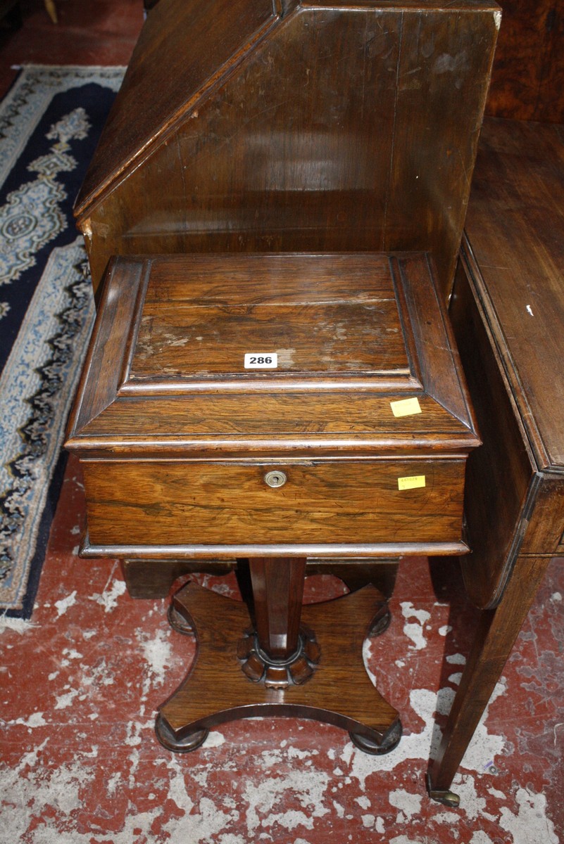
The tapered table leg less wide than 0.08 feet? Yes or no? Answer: No.
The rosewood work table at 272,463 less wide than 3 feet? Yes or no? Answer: Yes.
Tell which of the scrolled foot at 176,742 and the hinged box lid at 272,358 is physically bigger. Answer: The hinged box lid comes out bigger.
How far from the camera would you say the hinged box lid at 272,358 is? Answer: 4.6 feet, roughly.
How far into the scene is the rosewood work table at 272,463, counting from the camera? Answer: Close to 4.4 feet.
